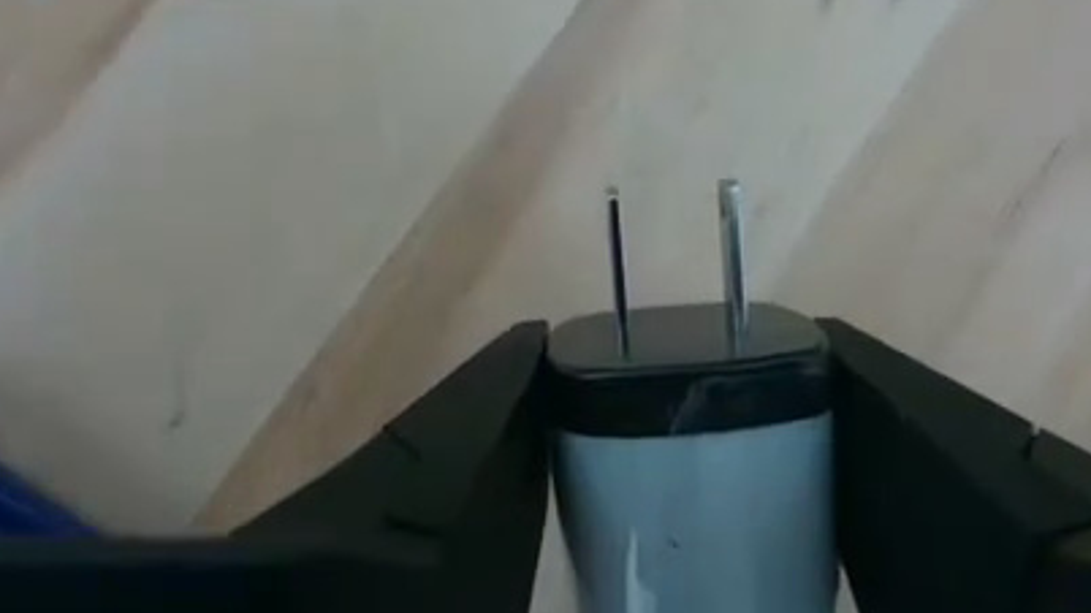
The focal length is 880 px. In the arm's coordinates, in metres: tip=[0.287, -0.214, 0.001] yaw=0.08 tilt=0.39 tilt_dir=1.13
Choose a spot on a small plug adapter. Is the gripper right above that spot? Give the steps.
Small plug adapter: at (693, 492)
Where the gripper would land: (686, 351)
Offset right in the picture ≈ -0.007 m
Offset up in the picture ≈ -0.008 m
Picture right, in the arm's axes = (cos(yaw), sin(yaw)) = (cos(0.08), sin(0.08)) = (0.997, 0.080)
Picture up, in the arm's axes = (-sin(yaw), cos(yaw)) = (-0.080, 0.997)
Move = offset right × picture right + offset up × picture up = -0.007 × (0.997, 0.080) + (-0.008) × (-0.080, 0.997) = (-0.006, -0.009) m
Target = tip + move = (0.287, -0.214) + (-0.006, -0.009) = (0.281, -0.223) m
Length of the move = √((-0.006)² + (-0.009)²) = 0.011 m
Lined up (within 0.02 m)? 0.011 < 0.02, so yes
